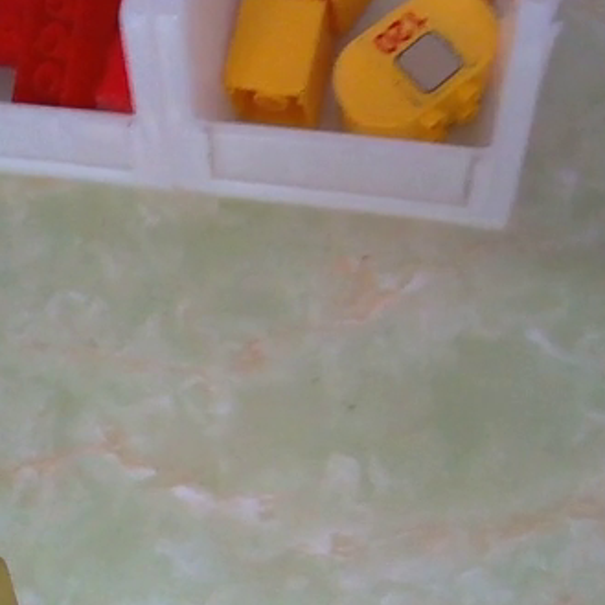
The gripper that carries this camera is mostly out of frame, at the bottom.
1. Tell me the gap between the fingertips and the yellow container at pixel (341, 162). (Unit: m) Roughly is fine.
0.17 m
